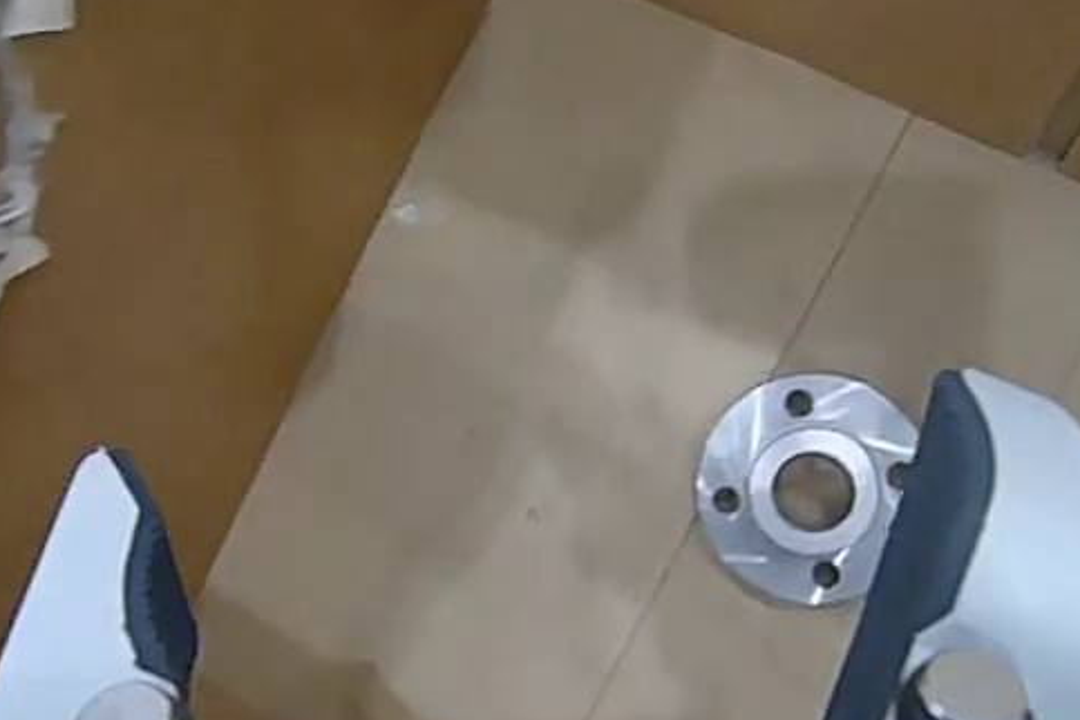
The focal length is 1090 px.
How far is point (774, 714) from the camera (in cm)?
26.7
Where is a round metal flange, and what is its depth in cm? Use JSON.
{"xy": [803, 463], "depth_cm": 26.4}
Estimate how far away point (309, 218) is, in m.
0.26
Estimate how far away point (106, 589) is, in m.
0.10
